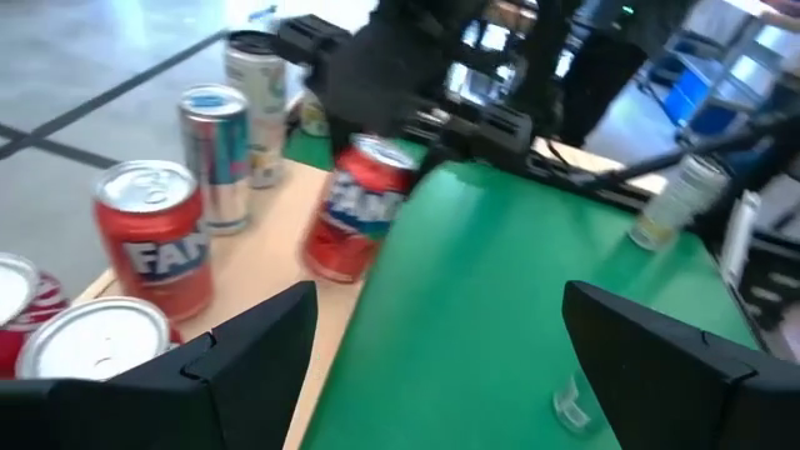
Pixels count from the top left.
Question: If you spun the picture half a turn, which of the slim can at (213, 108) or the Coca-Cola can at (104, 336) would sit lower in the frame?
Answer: the slim can

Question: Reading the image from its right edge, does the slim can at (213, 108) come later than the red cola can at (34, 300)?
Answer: no

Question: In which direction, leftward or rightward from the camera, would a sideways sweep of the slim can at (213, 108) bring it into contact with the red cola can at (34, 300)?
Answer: leftward

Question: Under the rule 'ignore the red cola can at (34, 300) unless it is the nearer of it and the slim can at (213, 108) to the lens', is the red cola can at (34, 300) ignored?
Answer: no

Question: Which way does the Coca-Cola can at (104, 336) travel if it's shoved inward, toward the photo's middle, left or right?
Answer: right

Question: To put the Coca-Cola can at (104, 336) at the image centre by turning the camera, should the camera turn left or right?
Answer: left

